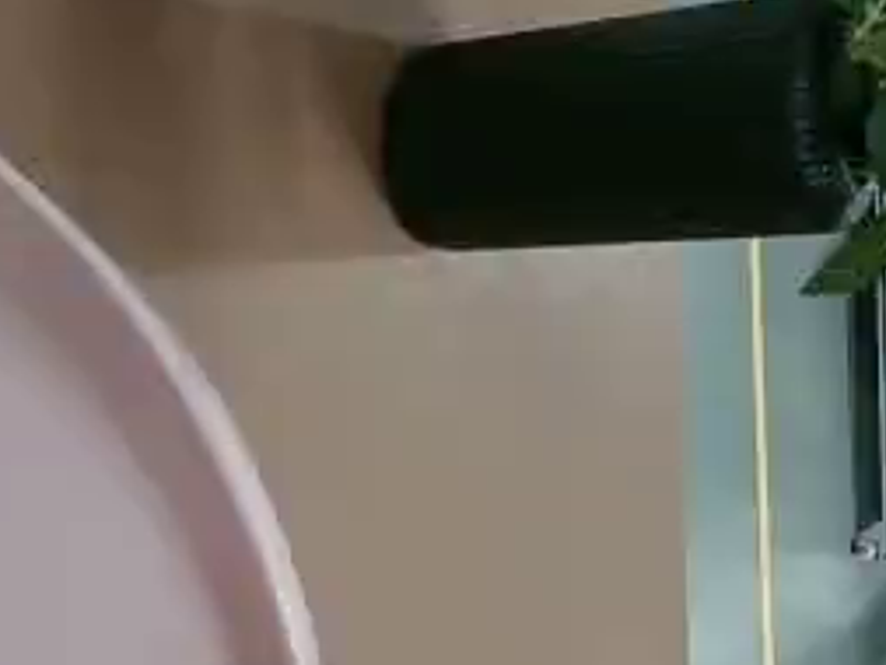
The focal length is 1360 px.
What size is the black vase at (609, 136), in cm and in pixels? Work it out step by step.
Physical size ≈ 19.6 cm
Opposite edges: (385, 165), (850, 107)
Apparent size = √((850 - 385)² + (165 - 107)²) = 469 px
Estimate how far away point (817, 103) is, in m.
0.492
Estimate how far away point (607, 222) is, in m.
0.553
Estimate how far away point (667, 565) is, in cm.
83.3
